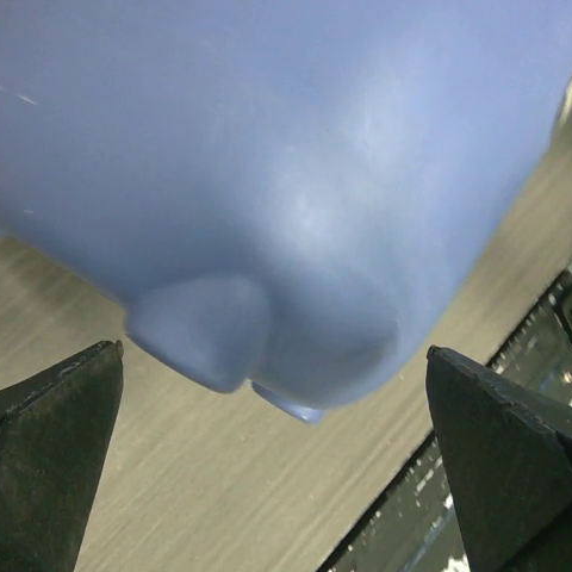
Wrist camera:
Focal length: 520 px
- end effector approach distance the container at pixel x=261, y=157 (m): 0.029
